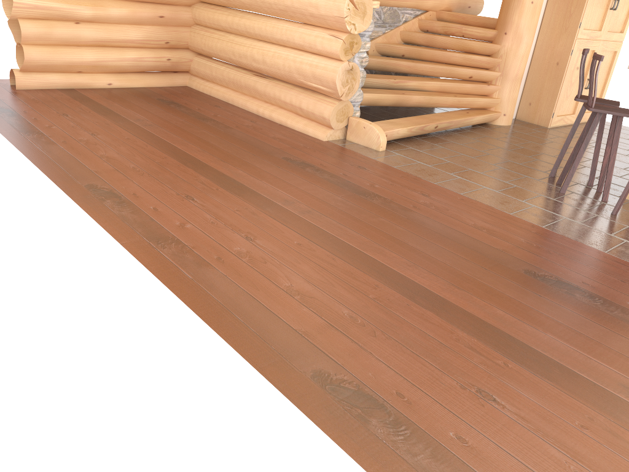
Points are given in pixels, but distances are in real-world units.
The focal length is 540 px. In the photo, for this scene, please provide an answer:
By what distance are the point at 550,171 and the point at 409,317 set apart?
396cm

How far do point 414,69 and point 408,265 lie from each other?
4.94m

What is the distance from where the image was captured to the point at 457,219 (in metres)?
4.45

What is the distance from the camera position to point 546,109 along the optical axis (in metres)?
8.43

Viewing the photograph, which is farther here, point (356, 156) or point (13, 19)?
point (13, 19)

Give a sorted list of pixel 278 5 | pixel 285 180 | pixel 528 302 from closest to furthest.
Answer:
pixel 528 302 < pixel 285 180 < pixel 278 5

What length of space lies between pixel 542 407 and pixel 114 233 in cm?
267

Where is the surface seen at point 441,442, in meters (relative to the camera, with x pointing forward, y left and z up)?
(2.19, -0.51, -0.83)

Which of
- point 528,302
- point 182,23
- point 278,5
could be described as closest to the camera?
point 528,302

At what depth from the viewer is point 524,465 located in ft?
6.99

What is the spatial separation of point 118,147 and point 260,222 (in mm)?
2024

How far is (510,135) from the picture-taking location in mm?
7640

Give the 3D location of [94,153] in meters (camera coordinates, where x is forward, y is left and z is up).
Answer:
(4.89, 1.97, 0.74)

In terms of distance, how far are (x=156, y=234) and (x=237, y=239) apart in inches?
20.6

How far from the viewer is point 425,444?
217cm

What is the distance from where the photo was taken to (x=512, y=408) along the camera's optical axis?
7.97 ft

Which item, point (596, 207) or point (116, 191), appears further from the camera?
point (596, 207)

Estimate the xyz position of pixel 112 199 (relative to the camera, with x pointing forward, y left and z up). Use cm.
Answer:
(401, 148, 27)

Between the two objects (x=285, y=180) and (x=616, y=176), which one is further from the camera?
(x=616, y=176)

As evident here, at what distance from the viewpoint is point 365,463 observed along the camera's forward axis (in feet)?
6.73

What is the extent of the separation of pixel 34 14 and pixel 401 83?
15.2 feet

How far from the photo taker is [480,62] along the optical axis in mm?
7935

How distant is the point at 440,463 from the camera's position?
209 centimetres
